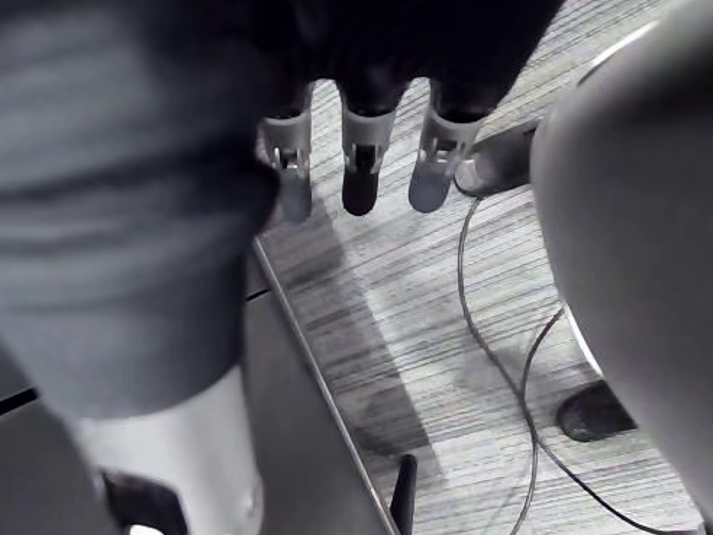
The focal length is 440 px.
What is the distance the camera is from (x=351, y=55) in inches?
2.85

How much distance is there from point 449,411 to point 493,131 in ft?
1.289

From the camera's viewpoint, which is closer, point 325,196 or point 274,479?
point 274,479

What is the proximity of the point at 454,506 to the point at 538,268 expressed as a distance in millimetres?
394

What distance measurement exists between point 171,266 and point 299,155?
9.6cm

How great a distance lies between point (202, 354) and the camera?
60 millimetres

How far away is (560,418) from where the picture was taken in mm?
601

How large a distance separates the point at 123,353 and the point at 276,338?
1.176 feet

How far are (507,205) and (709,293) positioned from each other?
1.387 ft

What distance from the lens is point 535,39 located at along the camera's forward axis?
3.04 inches

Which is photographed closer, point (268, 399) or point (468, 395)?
point (268, 399)

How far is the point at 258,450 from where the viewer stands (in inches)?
12.49

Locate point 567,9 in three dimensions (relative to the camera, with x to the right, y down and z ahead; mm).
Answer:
(233, -287, 497)

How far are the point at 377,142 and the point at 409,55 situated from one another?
7.5cm

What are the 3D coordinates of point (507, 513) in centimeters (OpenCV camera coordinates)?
(22.3, 36.5, 65.7)

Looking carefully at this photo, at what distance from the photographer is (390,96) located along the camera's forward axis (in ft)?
0.324

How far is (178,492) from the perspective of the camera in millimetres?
65

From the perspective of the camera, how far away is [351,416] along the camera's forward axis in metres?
0.698

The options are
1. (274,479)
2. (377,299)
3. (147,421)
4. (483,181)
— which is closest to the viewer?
(147,421)

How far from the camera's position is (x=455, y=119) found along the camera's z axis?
12.4 centimetres

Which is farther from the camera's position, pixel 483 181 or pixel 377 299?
pixel 377 299

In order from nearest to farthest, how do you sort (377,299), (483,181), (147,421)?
(147,421), (483,181), (377,299)

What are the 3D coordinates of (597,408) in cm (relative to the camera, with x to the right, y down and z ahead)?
(30.9, 18.1, 57.8)
